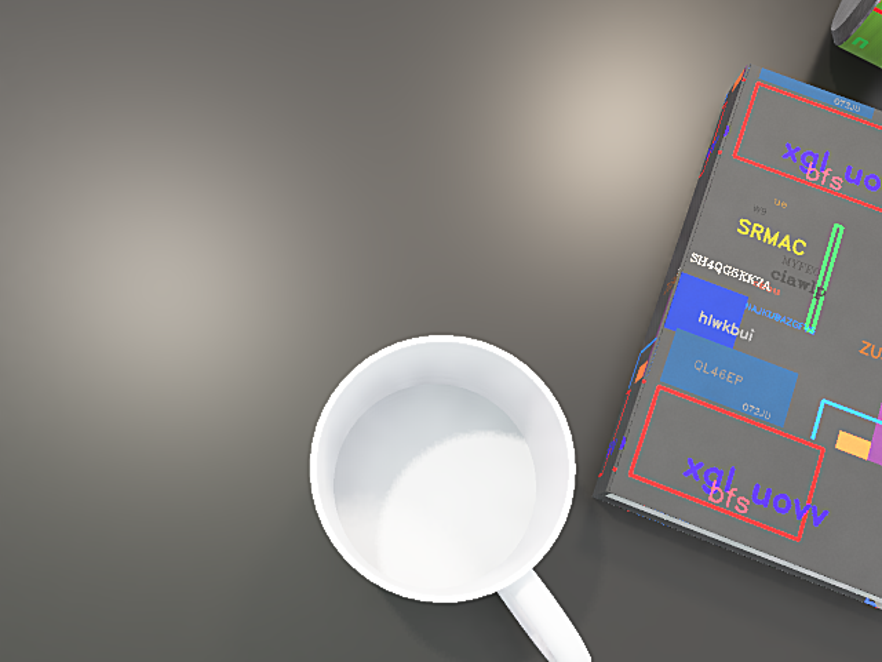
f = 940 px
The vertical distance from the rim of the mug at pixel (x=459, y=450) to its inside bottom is 2.4 inches.
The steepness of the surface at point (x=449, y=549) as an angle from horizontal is 0 deg.
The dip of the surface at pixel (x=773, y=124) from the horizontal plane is 0 deg.
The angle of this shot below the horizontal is 75 deg.
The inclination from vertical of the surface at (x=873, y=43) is 8 deg.
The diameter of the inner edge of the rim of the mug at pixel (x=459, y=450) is 3.0 inches.
